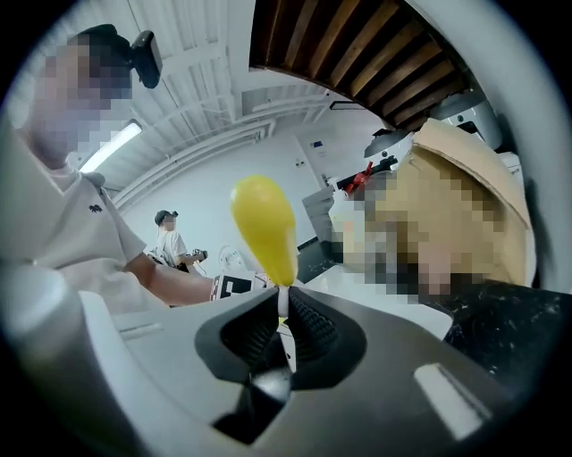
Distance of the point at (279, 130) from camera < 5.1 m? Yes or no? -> Yes
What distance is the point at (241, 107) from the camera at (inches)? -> About 57.9 in
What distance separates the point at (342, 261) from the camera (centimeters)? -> About 52.3 cm
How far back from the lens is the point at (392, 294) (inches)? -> About 10.5 in
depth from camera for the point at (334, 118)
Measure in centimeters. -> About 261.7 cm
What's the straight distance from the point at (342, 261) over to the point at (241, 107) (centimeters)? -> About 217.2 cm
